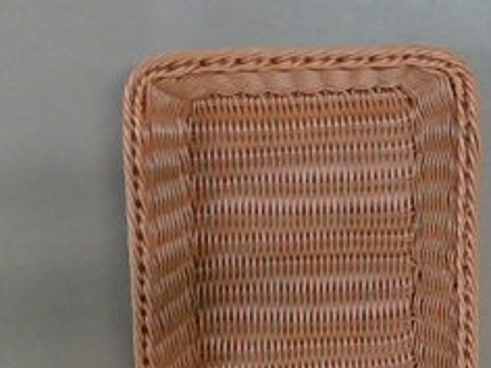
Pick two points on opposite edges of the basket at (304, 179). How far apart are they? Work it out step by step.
Real size ≈ 24.2 cm
Opposite edges: (133, 287), (474, 278)
Size in pixels = √((474 - 133)² + (287 - 278)²) = 341 px
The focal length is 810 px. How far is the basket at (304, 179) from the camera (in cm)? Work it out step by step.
Depth = focal length × real size / size in pixels = 810 × 24.2 / 341 = 57.5 cm
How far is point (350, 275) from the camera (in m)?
0.627
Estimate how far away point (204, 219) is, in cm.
61.6
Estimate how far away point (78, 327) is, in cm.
62.6
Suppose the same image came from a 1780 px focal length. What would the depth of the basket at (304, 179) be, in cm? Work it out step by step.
Depth = focal length × real size / size in pixels = 1780 × 24.2 / 341 = 126.3 cm
